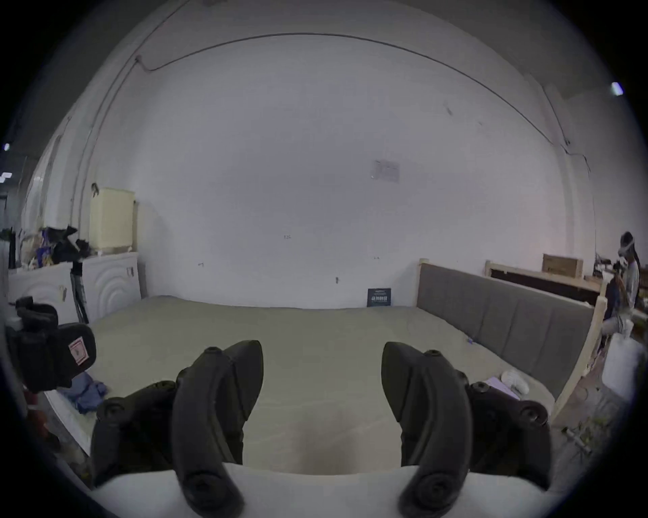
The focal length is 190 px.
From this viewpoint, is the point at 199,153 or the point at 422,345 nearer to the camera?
the point at 422,345

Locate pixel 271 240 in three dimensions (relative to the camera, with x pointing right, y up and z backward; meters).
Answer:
(-0.344, 0.124, -1.210)

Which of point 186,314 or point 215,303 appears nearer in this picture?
point 186,314

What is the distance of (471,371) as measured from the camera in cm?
45.7

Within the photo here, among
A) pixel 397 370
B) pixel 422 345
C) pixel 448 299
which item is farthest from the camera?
pixel 448 299

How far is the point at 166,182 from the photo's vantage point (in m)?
1.109

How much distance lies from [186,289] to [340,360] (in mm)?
1228

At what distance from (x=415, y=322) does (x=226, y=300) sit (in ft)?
3.985

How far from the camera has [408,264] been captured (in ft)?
4.240

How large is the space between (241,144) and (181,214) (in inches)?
26.99

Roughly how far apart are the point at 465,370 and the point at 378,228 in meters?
0.993

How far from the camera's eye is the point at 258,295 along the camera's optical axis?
48.16 inches

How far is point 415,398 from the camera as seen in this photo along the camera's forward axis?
62 mm

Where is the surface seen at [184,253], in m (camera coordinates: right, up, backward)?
(-1.023, 0.044, -1.169)

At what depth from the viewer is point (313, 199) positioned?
121.1 centimetres

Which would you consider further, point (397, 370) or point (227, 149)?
point (227, 149)

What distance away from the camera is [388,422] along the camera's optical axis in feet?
1.142

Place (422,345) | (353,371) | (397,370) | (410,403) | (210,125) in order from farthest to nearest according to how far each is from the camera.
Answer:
(210,125) > (422,345) > (353,371) > (397,370) > (410,403)

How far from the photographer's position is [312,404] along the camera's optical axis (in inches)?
16.63

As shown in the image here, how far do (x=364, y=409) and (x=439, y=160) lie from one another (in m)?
1.692

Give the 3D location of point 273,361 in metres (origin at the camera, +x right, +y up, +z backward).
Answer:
(-0.184, -0.369, -0.620)

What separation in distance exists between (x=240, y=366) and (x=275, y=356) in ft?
2.183

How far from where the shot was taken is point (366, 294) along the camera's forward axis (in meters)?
1.285
